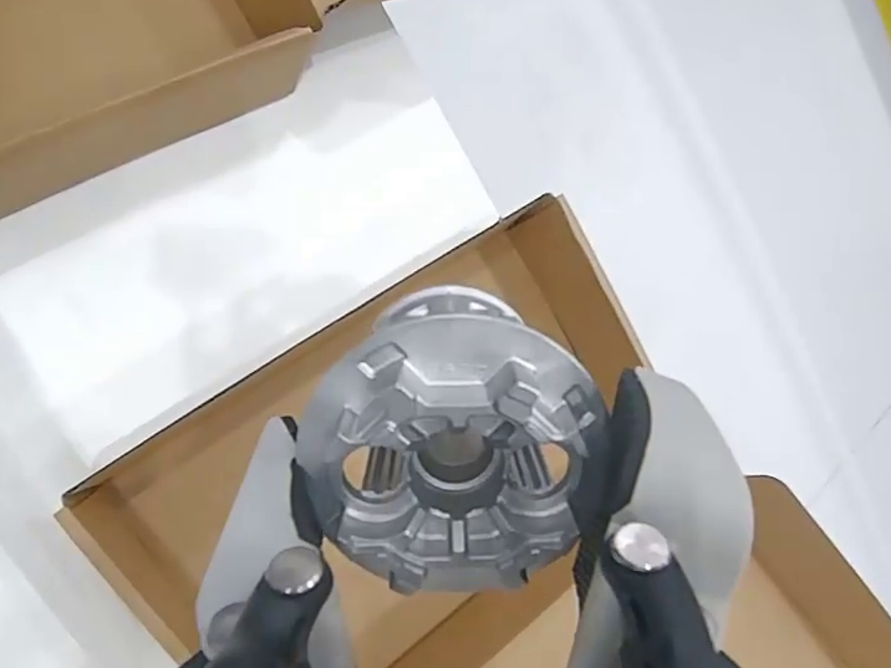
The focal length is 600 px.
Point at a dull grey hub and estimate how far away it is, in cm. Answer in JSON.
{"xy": [454, 407], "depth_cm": 10.5}
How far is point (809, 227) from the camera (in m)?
1.355
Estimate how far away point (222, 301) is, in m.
0.349
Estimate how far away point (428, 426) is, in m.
0.108
